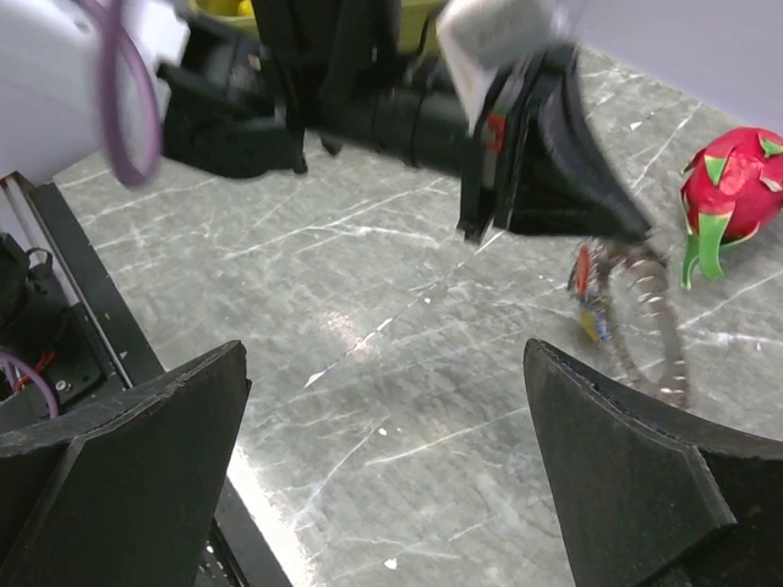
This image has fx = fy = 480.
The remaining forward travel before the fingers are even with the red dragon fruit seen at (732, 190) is 0.279 metres.
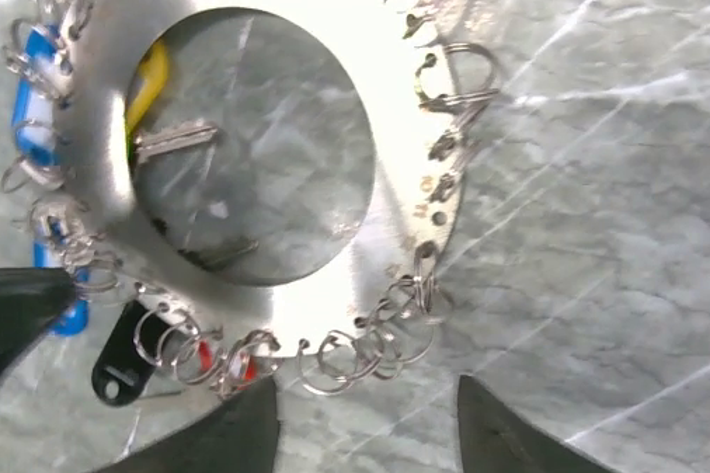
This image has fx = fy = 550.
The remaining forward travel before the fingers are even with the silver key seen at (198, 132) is 0.083 metres.
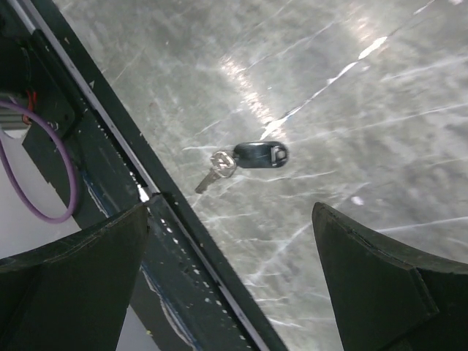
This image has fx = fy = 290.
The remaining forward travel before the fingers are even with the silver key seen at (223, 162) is 0.094 metres.
